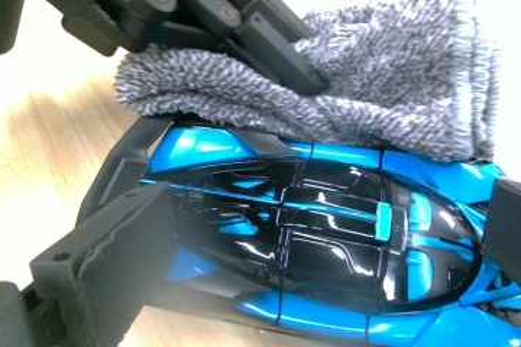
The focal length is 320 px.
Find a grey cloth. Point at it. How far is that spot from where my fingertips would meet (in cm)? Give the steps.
Where the fingertips would meet: at (325, 191), depth ≈ 11.2 cm
Grey cloth: at (385, 87), depth ≈ 11.2 cm
Forward = object depth - fingertip depth = 11.2 - 11.2 = 0.0 cm
Right of the fingertips ≈ 2.2 cm
Down from the fingertips ≈ -3.7 cm
Total distance = √(forward² + right² + down²) = √(0.0² + 2.2² + (-3.7)²) = 4.3 cm
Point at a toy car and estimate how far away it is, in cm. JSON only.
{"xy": [320, 239], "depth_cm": 8.7}
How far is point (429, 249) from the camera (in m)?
0.094
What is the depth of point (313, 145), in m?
0.114
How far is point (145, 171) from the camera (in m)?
0.104
